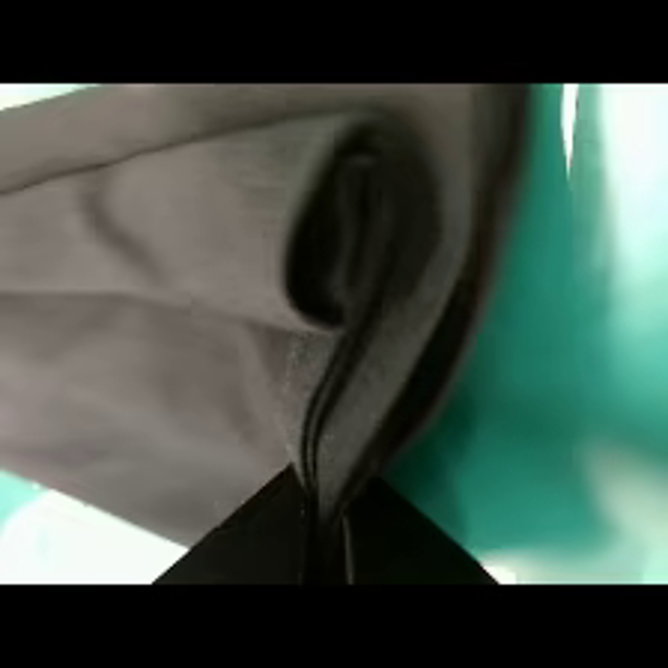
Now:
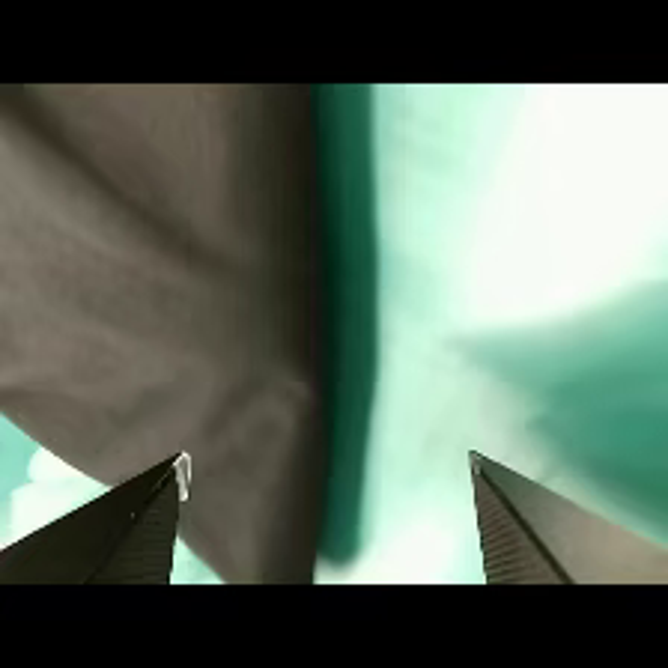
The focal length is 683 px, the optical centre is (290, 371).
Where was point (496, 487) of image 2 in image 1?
on the gripper
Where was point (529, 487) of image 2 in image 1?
on the gripper
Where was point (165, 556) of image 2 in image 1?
on the gripper
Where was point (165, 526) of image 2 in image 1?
on the gripper
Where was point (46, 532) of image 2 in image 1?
on the gripper
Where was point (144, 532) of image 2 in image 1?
on the gripper
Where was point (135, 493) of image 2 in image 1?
on the gripper
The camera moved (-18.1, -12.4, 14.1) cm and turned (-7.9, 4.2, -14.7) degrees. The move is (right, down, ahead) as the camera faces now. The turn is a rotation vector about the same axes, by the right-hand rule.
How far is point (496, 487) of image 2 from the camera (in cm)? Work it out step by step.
Match in image 1: it moves with the camera, so can't triangulate
Depth by eye: about 14.2 cm
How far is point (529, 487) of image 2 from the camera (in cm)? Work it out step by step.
Match in image 1: it moves with the camera, so can't triangulate
Depth by eye: about 13.7 cm
